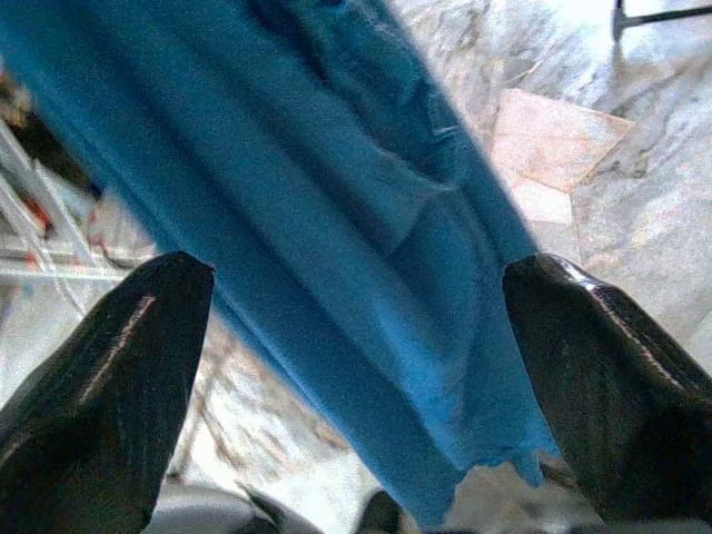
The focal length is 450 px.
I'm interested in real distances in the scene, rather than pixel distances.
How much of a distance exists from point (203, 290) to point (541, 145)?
100.4 cm

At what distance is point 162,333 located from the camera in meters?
0.075

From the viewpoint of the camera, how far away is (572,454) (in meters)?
0.076

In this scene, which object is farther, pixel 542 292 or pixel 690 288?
pixel 690 288

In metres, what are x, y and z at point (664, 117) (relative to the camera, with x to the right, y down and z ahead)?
(0.597, -0.282, 0.862)

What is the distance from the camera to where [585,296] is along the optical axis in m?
0.073

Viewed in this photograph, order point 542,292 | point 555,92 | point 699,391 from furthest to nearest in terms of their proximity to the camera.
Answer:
1. point 555,92
2. point 542,292
3. point 699,391

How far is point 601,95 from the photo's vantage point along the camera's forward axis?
3.138 feet

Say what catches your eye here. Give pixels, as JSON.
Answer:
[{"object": "shirt", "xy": [333, 223]}]

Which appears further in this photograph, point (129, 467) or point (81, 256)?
point (81, 256)

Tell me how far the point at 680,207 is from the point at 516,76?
0.524 metres

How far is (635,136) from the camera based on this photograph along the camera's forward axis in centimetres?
87.1

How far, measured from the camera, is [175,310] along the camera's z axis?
0.080 metres

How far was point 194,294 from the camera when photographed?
0.295 feet

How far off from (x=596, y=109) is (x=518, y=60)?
0.929 ft

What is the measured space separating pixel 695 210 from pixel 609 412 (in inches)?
34.45

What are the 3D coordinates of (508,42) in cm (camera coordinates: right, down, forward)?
(40.6, -58.5, 118.5)

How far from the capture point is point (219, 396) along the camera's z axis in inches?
40.62
